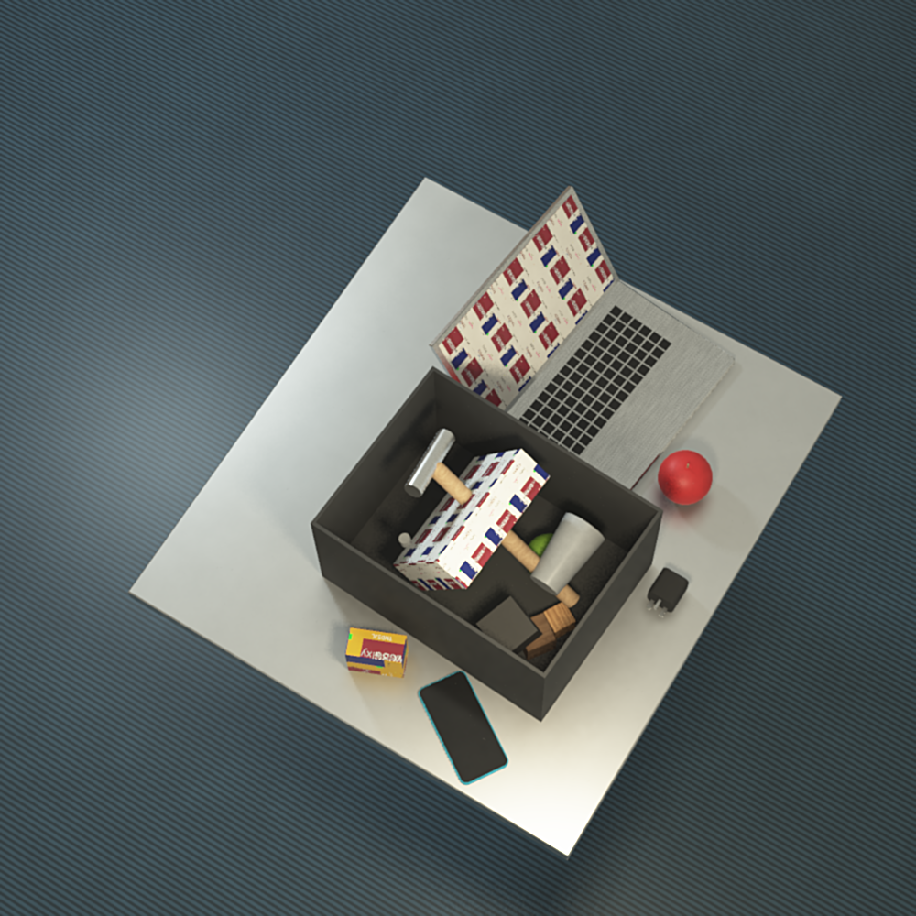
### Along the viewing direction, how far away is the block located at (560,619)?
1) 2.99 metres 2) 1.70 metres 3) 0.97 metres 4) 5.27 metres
1)

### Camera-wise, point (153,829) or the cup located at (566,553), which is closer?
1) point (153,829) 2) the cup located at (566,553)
2)

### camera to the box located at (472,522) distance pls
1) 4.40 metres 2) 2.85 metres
2)

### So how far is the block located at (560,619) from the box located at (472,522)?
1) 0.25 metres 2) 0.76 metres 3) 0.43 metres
1)

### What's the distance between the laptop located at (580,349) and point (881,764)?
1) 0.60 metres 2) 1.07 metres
2)

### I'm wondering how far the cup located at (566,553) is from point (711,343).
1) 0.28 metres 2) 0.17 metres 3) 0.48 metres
3)

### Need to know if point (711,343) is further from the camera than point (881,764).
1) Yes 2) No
2)

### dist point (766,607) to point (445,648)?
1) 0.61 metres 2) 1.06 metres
2)

